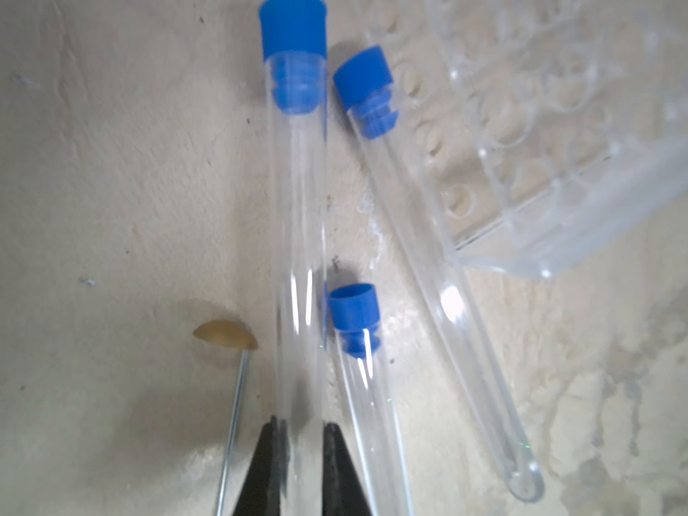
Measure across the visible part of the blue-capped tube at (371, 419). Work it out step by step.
True size: about 1.7 cm
Edges: (353, 423), (396, 415)
Size in pixels = sqrt((396 - 353)^2 + (423 - 415)^2) = 44 px
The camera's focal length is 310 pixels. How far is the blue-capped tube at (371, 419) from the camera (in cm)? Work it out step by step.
Distance from the camera = focal length * true size / size in pixels = 310 * 1.7 / 44 = 12.0 cm
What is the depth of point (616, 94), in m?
0.11
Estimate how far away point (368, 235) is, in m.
0.10
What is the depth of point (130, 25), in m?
0.09
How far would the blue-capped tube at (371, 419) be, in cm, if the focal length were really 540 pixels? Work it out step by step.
Distance from the camera = focal length * true size / size in pixels = 540 * 1.7 / 44 = 20.9 cm
